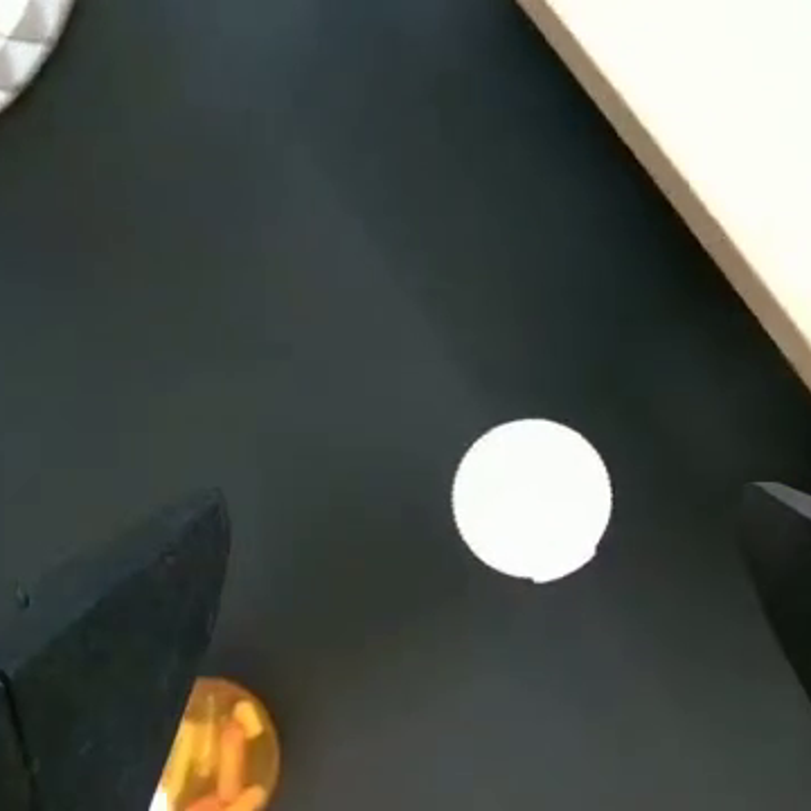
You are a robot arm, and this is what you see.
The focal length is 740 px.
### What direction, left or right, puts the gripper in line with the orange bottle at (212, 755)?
Looks like left.

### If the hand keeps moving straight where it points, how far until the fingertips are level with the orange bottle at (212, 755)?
3.6 centimetres in the pointing direction.

